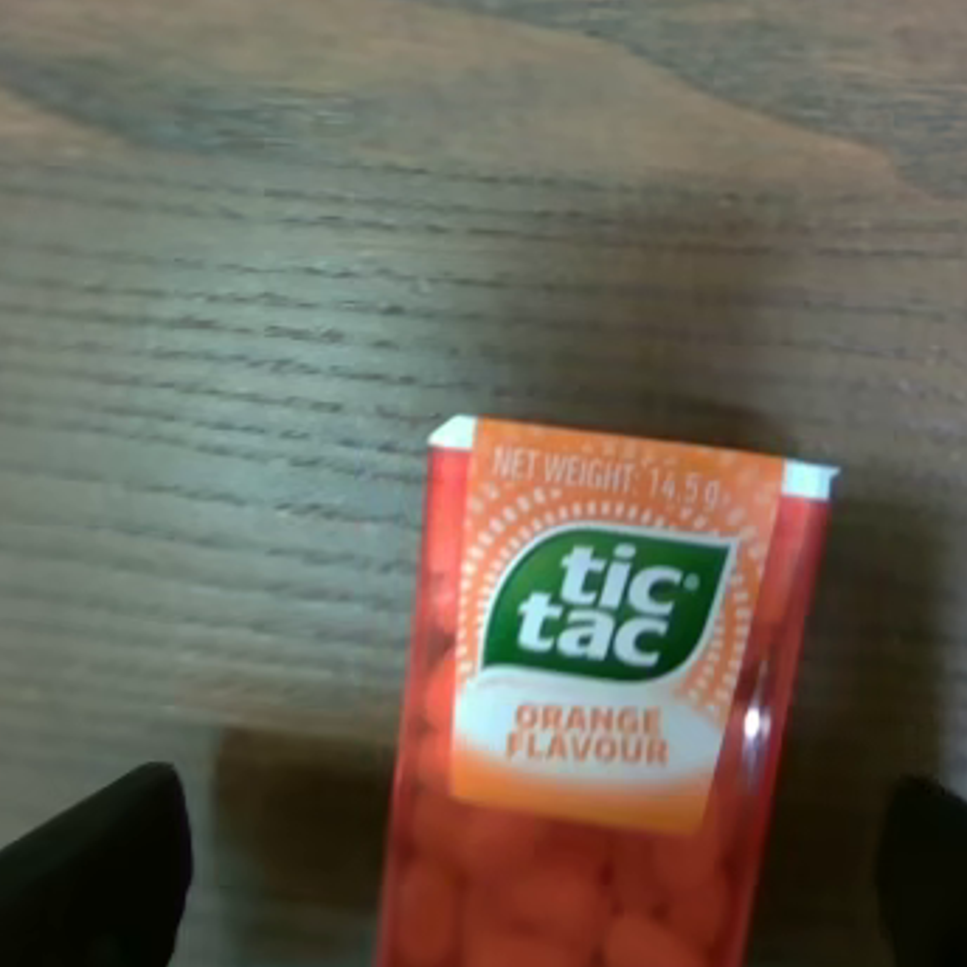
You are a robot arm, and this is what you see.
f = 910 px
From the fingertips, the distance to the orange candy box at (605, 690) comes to 2.4 cm.
